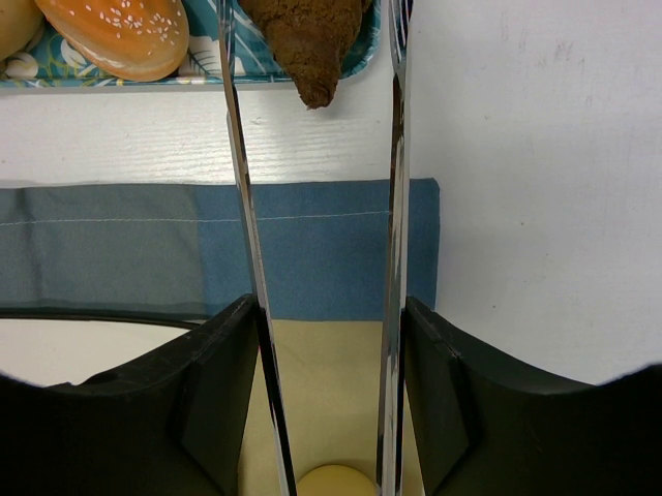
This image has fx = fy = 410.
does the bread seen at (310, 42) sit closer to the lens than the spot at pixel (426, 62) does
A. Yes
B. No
A

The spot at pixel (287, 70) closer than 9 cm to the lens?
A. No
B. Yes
A

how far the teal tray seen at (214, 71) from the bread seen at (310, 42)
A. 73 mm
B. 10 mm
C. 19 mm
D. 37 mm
A

